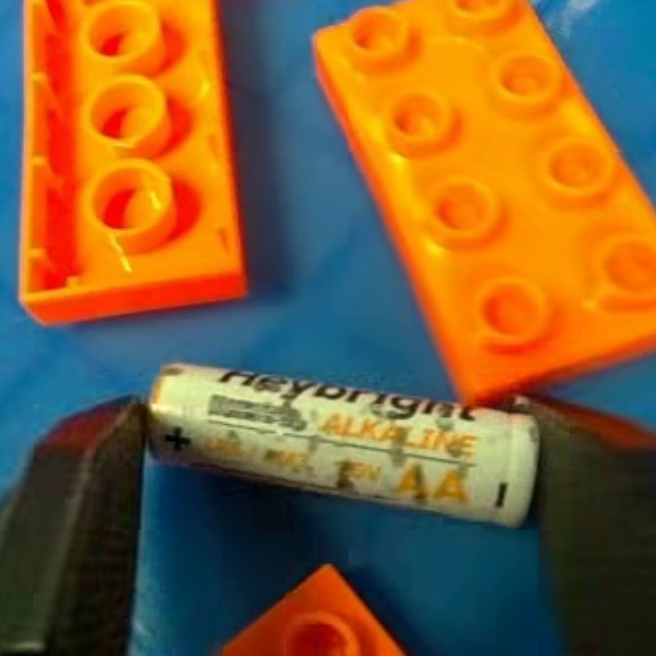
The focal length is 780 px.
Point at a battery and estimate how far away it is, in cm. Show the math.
Location: (377, 446)
Edges: (150, 409), (535, 473)
Span in pixels = sqrt((535 - 150)^2 + (473 - 409)^2) = 390 px
Real span ≈ 4.8 cm
Distance from the camera = focal length * real span / span in pixels = 780 * 4.8 / 390 = 9.6 cm
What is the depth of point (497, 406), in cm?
10.2
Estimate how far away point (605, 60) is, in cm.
12.2
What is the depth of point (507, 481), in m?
0.093
